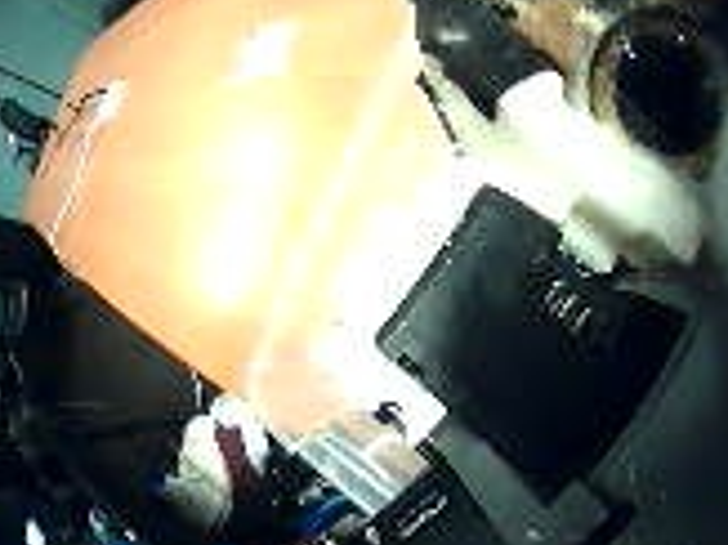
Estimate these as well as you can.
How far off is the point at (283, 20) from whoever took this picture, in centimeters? About 64.8 centimeters.
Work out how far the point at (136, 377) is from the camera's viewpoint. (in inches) About 74.1 inches.
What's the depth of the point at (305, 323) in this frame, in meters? I'd estimate 0.348 meters.
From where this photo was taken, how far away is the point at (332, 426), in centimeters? Maybe 34.2 centimeters.
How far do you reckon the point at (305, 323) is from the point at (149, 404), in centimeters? approx 209.6 centimeters
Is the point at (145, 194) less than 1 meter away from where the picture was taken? yes
